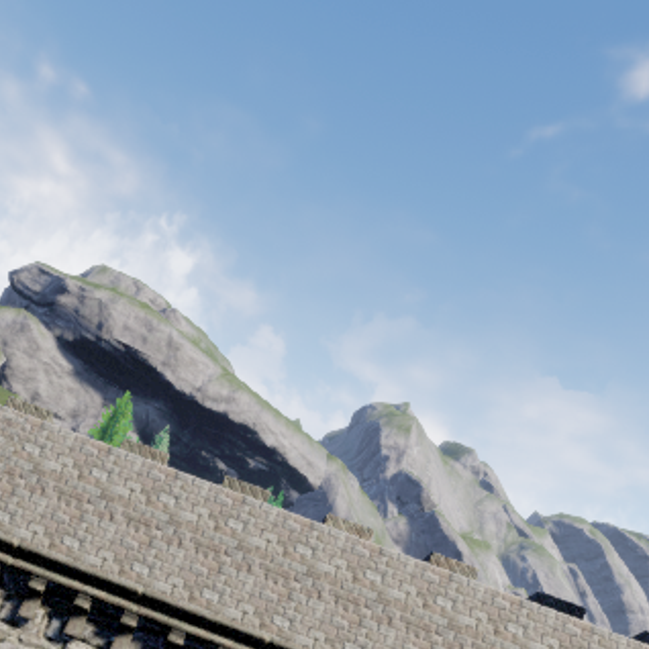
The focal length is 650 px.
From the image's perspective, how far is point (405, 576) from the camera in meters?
13.2

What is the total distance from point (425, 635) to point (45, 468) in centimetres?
844

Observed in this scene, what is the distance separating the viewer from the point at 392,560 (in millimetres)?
13326

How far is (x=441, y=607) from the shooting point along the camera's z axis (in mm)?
13170

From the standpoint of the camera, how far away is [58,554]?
39.0 feet

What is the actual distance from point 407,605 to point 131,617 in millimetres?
5569

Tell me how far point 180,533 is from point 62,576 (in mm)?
2532

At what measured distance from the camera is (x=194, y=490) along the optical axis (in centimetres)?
1299

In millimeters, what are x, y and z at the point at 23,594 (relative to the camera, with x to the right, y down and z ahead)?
(-6136, 5508, 11881)

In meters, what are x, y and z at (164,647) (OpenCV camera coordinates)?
(-3.21, 6.49, 11.99)

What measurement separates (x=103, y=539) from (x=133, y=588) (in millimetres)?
1167

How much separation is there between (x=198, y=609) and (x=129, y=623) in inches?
55.7

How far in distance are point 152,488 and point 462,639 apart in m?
6.96

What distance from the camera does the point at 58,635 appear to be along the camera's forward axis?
38.5ft

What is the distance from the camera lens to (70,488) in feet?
40.8

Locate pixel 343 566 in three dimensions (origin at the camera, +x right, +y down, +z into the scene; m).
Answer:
(0.34, 4.98, 13.05)

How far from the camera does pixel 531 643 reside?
13.3 m

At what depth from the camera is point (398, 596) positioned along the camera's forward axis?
13.1m
